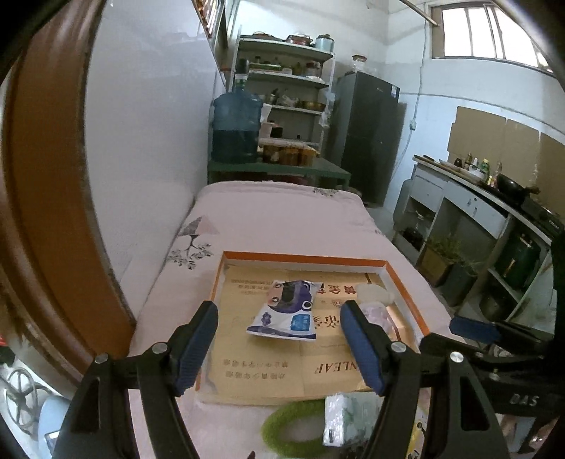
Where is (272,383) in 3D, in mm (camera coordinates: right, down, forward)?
(-9, 146, 200)

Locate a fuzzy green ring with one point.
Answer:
(295, 426)

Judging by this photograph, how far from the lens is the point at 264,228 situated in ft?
1.606

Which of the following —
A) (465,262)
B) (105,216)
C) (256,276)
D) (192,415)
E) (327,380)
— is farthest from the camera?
(465,262)

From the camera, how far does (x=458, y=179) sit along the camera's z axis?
0.907 m

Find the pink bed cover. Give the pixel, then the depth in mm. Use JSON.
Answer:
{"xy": [283, 219], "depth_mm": 535}

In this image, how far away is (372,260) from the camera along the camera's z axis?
36.7 centimetres

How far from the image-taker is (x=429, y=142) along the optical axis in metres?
1.576

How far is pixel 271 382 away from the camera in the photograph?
0.201 metres

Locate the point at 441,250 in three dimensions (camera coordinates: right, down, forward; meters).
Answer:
(1.084, 0.022, 1.165)

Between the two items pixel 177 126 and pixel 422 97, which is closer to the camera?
pixel 177 126

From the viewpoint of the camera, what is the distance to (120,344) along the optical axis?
0.187m

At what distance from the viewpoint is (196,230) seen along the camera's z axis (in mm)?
450

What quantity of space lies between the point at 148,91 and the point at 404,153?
8.133 ft

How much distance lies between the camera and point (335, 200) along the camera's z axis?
683 millimetres

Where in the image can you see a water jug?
(236, 128)

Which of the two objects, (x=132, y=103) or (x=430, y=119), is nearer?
(x=132, y=103)

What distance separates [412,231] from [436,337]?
5.463 ft

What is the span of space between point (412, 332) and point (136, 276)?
41.1 centimetres

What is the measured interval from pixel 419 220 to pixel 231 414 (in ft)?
5.665

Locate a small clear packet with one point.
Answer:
[347,416]
